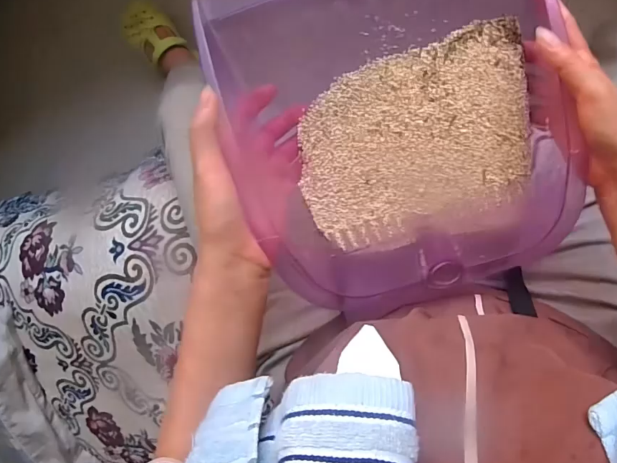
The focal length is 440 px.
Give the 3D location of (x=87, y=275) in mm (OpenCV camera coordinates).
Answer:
(-305, 54, 543)

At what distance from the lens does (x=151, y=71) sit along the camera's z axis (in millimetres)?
774

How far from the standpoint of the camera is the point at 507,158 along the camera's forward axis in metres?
0.31

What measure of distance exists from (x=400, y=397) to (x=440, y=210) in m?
0.19

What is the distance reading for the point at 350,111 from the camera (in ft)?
1.09

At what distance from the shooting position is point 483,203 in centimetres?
32.1

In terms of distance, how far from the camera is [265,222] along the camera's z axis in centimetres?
29.8

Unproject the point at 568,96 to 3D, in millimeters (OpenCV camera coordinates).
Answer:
(163, -90, 239)

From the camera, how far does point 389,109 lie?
321 mm

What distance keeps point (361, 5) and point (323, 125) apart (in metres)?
0.10

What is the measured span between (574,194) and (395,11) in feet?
0.61

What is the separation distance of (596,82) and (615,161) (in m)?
0.05

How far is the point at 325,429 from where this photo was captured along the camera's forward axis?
16.8 centimetres

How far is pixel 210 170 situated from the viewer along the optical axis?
283 mm

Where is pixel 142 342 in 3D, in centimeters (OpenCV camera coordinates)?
(-23.3, 14.2, 55.7)

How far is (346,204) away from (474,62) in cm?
15.2

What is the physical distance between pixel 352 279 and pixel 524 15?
26.7cm

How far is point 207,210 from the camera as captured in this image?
286mm
